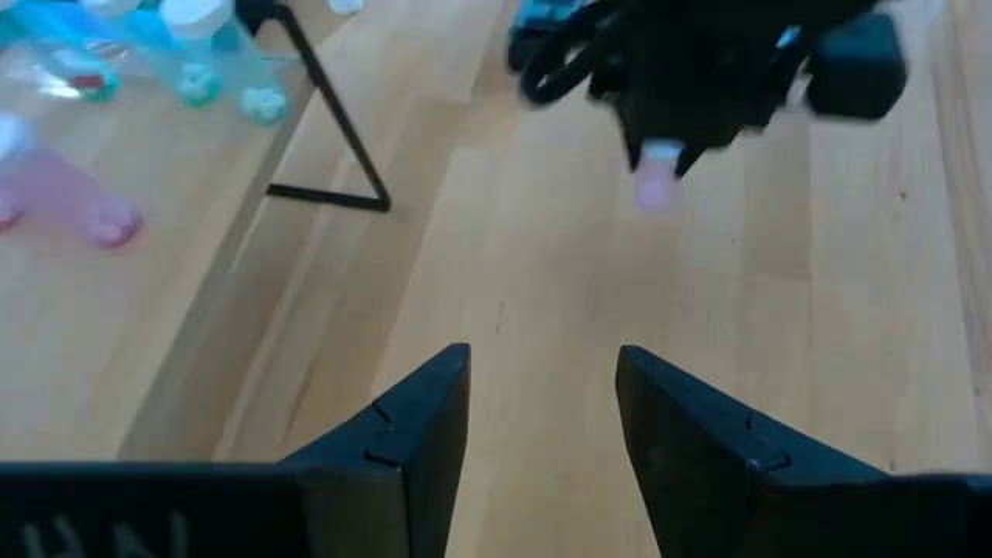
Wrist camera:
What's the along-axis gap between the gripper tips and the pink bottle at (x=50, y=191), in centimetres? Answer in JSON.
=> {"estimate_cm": 10.4}
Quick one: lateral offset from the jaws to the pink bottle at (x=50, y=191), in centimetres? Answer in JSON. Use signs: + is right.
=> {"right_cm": -19.3}
